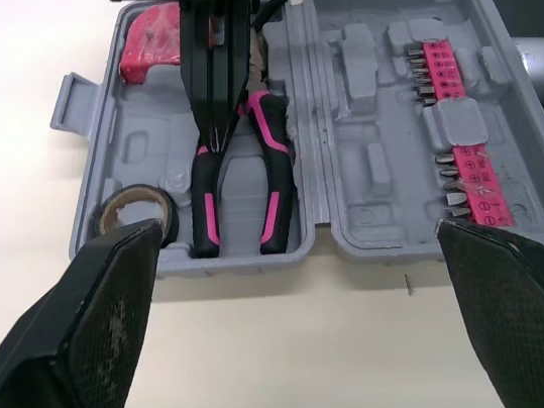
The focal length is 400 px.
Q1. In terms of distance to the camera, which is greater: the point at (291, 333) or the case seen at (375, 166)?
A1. case seen at (375, 166)

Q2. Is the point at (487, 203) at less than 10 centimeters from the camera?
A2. No

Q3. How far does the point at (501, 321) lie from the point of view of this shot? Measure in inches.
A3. 3.0

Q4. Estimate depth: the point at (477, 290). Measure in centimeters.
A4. 8.4

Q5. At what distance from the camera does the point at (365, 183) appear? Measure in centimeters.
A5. 21.4

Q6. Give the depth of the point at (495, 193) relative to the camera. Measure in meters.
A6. 0.195

